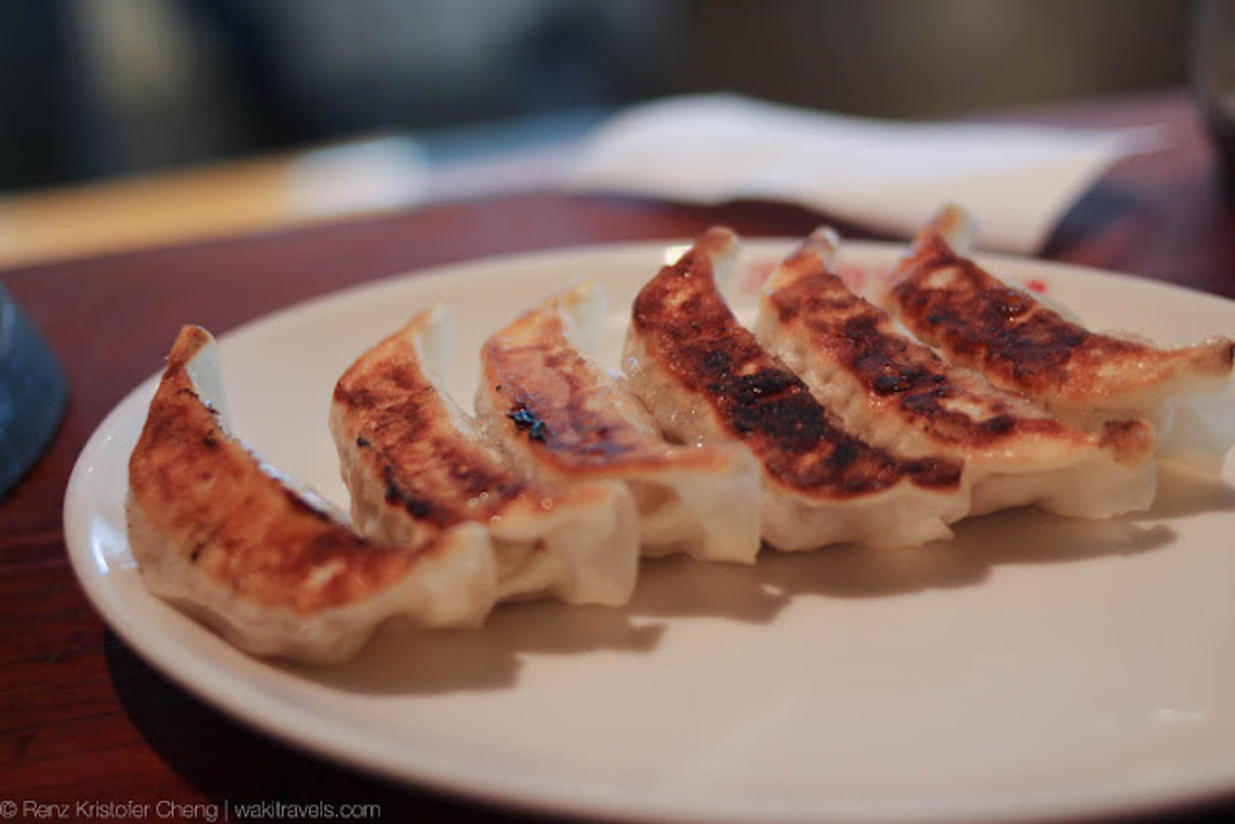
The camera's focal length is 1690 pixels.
closer one (the white paper, the gyoza dumpling seen at column 944, row 400) ... The gyoza dumpling
